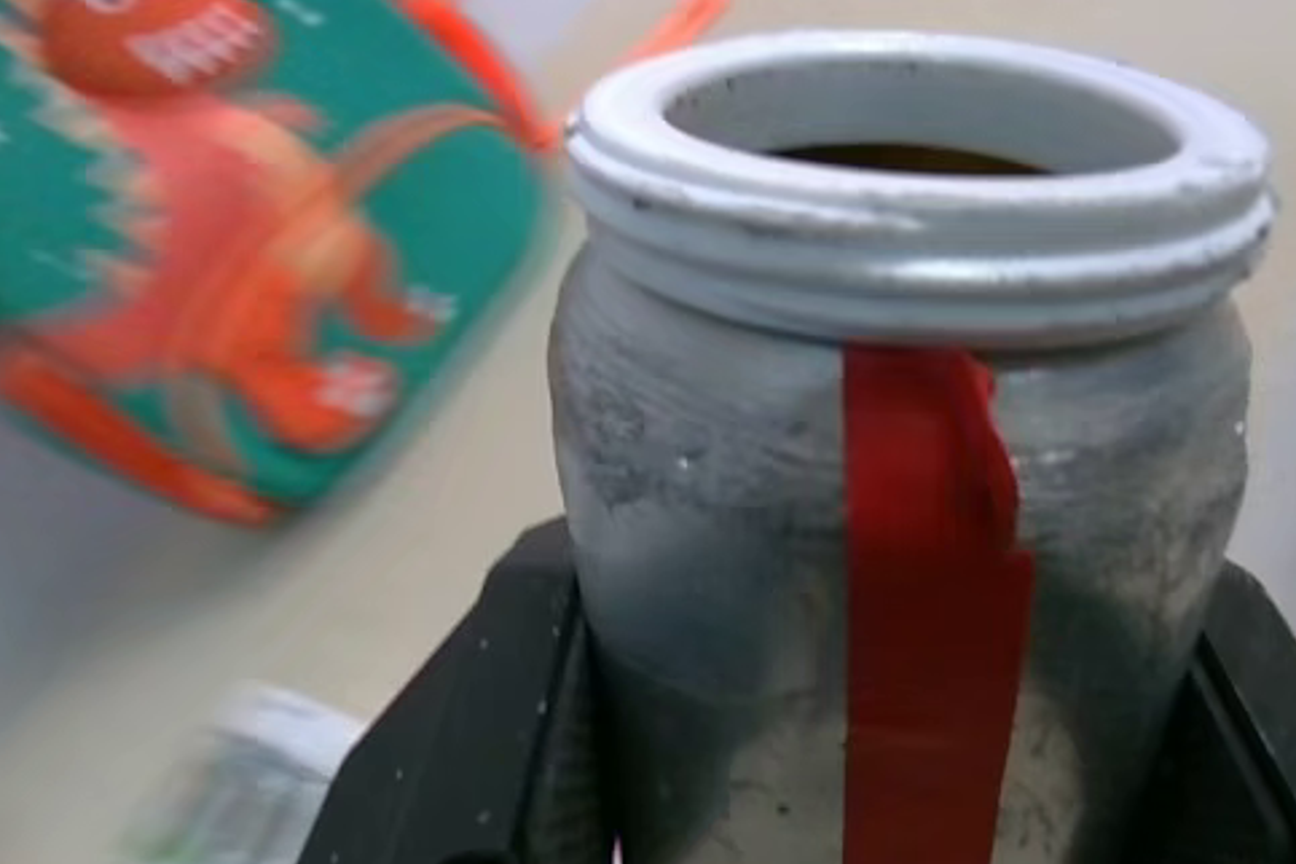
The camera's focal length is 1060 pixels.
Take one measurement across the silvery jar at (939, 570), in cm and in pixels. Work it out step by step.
Physical size ~ 3.9 cm
Opposite edges: (580, 570), (1216, 570)
Apparent size = 1216 - 580 = 636 px
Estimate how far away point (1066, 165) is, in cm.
7.1
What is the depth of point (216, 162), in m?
0.419
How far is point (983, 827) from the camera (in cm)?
6.5
